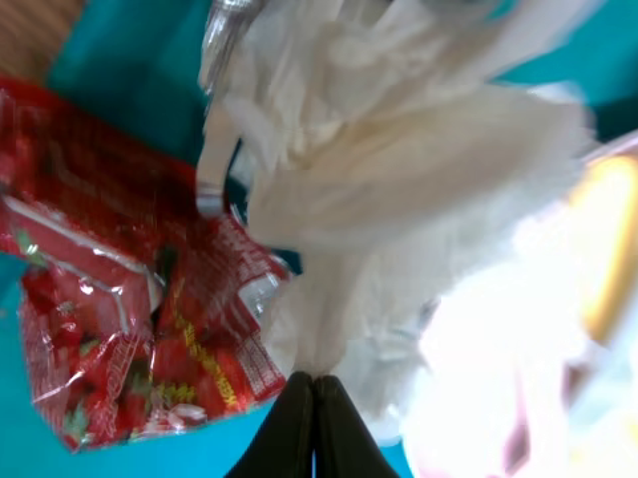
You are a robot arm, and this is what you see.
What's the depth to the point at column 223, row 69 in cm? No need to be exact. Say it as you would aloud.
Answer: eleven centimetres
the depth at the point at column 225, row 384 in cm? No need to be exact. Say it as you would aloud.
Answer: thirteen centimetres
How far is the point at column 422, row 82 from me, looking through this camera in cm? No need to be exact. Say it as you would aloud.
Answer: eleven centimetres
Along the viewing direction, how far away is the point at column 386, row 448 in cm? No need to be exact. Say it as you would aloud.
Answer: seventeen centimetres
Find the depth of the point at column 600, row 226. I need it in cm. No need to be exact. Say it as you would aloud.
Answer: fourteen centimetres
What distance is the point at column 44, row 404 from the camera at in cm? No need to be exact. Say it as you would aloud.
Answer: fourteen centimetres
How far does the point at column 223, row 69 sit from the point at column 422, row 82 in cm? No need to be exact. Say it as you would aloud.
Answer: five centimetres
The point at column 178, row 211 is how far from the camera in cm? No need to be exact. Say it as you would aloud.
Answer: eleven centimetres
